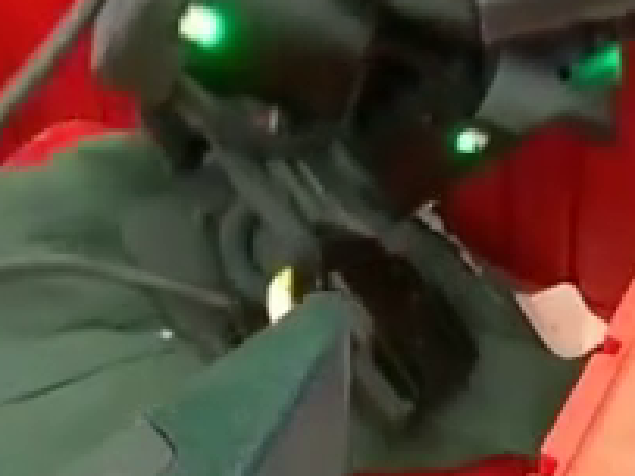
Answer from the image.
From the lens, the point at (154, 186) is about 17 inches away.
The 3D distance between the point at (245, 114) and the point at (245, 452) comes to 10 inches.
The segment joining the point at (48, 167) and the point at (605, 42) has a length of 9 inches.
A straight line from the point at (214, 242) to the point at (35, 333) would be 3 inches long.
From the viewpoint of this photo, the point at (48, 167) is 17 inches away.
